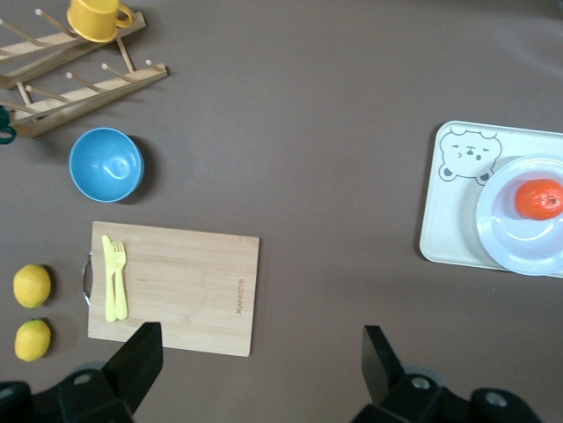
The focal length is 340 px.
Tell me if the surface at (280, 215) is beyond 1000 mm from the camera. No.
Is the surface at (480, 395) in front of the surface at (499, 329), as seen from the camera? Yes.
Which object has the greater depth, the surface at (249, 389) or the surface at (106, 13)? The surface at (249, 389).
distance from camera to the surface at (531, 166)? 632 mm.
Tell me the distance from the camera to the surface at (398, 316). 665 mm.
